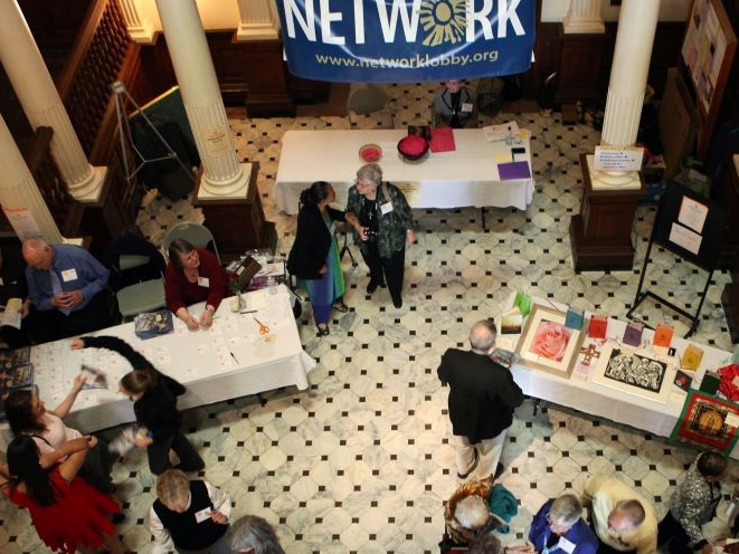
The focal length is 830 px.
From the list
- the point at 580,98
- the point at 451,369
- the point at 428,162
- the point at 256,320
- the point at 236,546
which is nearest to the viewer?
the point at 236,546

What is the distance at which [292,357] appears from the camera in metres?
6.73

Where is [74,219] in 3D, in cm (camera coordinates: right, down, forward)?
(-283, -55, 797)

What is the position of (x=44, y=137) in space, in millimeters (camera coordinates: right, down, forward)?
(-2980, -1275, 7624)

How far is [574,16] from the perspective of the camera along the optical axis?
30.6 ft

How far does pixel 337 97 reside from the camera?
10.3 metres

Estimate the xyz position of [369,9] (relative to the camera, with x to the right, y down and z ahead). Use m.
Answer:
(0.00, -2.20, 6.84)

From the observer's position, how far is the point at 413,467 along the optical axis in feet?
22.2

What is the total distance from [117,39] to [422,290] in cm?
465

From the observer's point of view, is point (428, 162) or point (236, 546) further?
point (428, 162)

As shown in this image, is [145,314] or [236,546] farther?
[145,314]

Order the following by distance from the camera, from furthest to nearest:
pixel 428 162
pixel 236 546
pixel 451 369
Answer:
pixel 428 162
pixel 451 369
pixel 236 546

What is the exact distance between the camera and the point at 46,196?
25.5 feet

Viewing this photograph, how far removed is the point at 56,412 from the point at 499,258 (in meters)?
4.36

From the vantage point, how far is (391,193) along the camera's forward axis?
7.12 meters

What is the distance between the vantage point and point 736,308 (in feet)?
24.3

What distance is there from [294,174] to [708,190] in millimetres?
4065

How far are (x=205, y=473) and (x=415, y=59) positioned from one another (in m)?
3.90

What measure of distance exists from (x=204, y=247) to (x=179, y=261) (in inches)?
19.2

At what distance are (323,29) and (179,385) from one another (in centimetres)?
318

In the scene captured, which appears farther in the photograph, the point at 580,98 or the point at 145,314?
the point at 580,98

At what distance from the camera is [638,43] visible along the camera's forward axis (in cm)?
679

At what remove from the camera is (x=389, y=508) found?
6.53 meters
